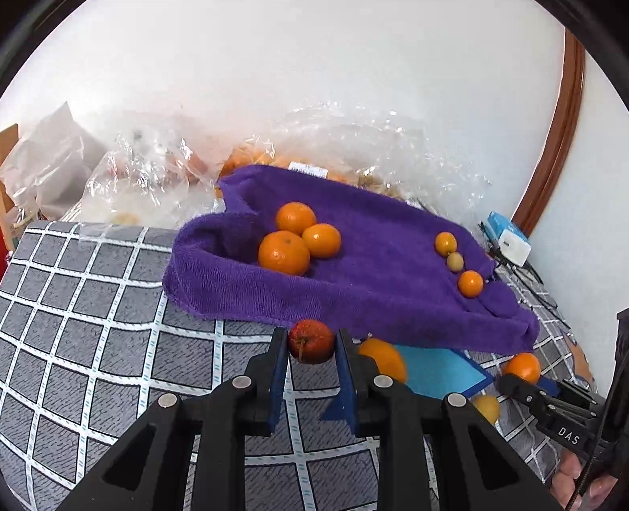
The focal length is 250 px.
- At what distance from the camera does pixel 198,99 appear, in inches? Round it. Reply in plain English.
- Pixel 198,99 is at a depth of 13 in.
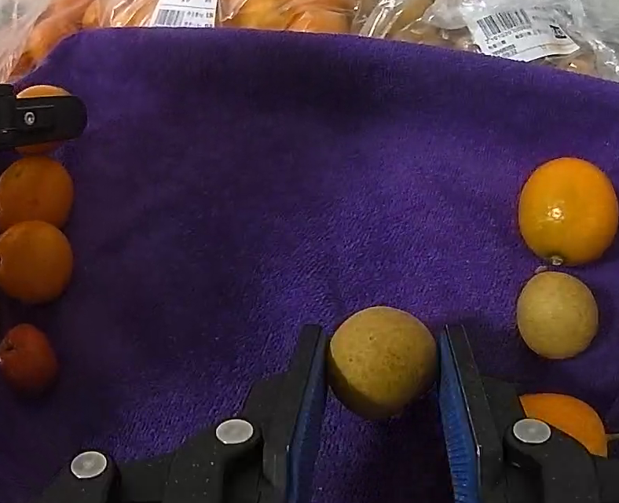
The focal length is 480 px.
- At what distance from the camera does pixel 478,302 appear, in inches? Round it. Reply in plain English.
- Pixel 478,302 is at a depth of 6 in.
